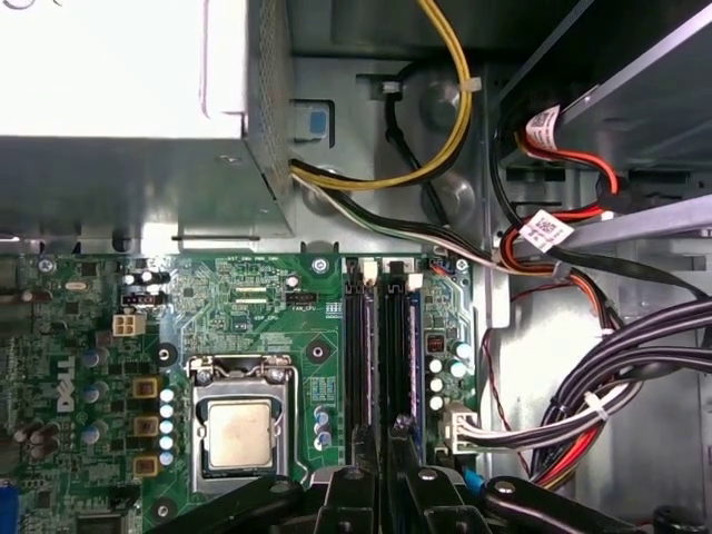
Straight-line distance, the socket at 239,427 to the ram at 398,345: 3 inches.
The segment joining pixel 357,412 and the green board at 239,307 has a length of 3 inches.
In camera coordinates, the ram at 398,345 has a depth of 8 inches.
